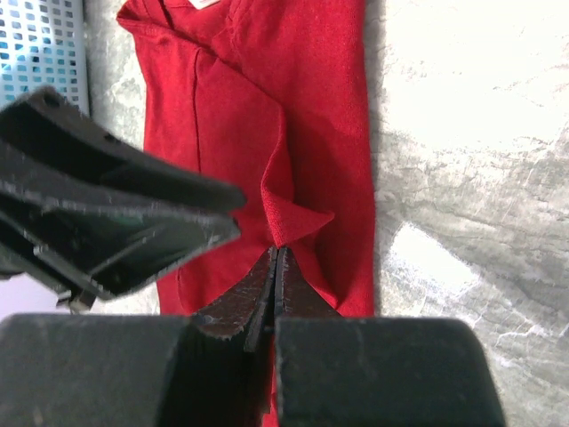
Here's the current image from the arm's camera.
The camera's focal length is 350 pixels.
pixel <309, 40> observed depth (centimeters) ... 18.1
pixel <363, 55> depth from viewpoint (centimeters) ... 16.4
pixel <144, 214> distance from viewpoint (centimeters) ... 17.0
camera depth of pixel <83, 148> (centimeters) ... 18.2
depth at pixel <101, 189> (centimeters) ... 16.6
